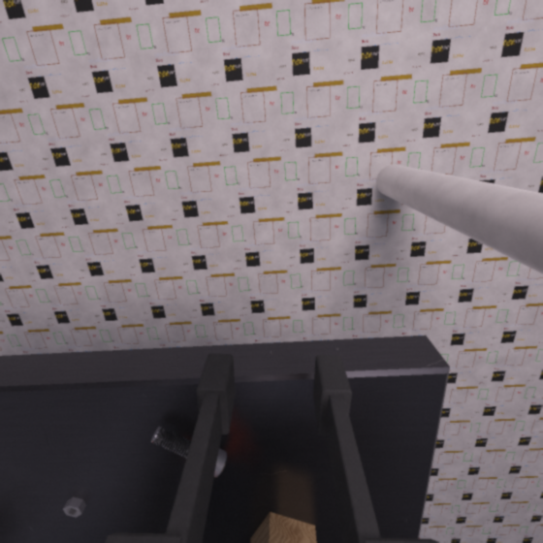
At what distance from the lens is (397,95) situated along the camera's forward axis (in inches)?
33.54

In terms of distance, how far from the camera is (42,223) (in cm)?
101.3

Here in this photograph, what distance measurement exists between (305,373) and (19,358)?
0.533ft

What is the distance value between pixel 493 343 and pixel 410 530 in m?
1.213

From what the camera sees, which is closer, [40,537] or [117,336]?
[40,537]

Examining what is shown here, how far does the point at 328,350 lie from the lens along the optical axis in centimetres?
16.4

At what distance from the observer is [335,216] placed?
3.227 feet

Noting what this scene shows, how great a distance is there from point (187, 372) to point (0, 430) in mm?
108

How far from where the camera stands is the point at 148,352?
0.571 ft

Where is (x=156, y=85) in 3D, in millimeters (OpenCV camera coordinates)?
(-315, -509, 855)

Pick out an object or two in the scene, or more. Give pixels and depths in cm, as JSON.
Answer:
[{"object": "bolt", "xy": [182, 446], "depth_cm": 15.6}, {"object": "nut", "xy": [75, 506], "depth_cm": 18.2}]

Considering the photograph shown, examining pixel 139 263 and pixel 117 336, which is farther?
pixel 117 336

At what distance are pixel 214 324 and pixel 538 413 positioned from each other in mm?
1365

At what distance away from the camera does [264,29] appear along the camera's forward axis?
80.2 centimetres

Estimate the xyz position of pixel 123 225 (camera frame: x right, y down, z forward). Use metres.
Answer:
(-0.478, -0.149, 1.009)

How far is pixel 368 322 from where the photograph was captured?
3.703ft

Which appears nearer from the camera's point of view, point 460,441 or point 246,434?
point 246,434

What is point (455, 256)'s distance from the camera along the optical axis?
102.6 centimetres
